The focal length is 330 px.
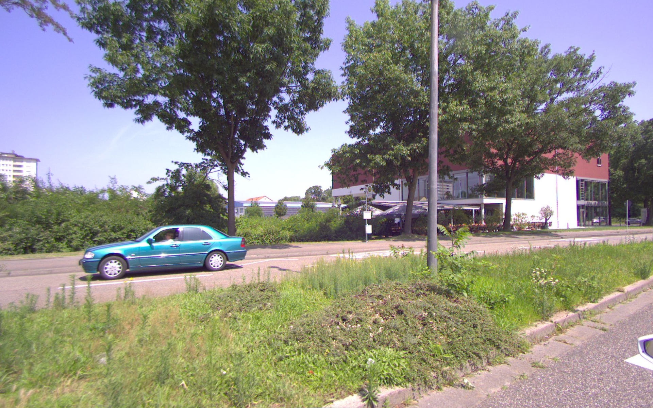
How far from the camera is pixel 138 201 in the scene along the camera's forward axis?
2640cm

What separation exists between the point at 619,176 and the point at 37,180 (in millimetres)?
70996

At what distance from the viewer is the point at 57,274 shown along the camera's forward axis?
9695 millimetres

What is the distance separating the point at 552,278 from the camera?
5.01 metres

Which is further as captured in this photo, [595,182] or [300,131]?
[595,182]

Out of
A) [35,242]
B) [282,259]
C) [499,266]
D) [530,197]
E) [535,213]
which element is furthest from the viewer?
[530,197]

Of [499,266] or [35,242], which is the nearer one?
[499,266]

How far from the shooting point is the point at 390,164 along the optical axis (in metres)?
21.8

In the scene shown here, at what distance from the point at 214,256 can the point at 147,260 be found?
182 centimetres

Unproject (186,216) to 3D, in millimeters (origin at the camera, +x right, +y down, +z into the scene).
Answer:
(-8825, 613, 20747)

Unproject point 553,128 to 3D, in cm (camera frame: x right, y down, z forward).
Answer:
(1554, -523, 2323)

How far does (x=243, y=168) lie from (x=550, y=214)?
44.6 m

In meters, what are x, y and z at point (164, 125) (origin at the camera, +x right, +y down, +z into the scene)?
(-7.67, -3.64, 15.62)

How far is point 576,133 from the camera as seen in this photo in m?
25.0

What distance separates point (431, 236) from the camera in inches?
231

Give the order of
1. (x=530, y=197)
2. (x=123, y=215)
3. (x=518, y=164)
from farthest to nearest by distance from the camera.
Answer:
(x=530, y=197) > (x=518, y=164) > (x=123, y=215)

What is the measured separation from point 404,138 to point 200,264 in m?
15.1

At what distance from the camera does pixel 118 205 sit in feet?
76.7

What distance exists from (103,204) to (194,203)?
28.5 feet

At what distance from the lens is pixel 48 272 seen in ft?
33.1

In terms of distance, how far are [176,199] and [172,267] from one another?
8928 millimetres

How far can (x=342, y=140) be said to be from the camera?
20.1m

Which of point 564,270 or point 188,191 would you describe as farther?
point 188,191
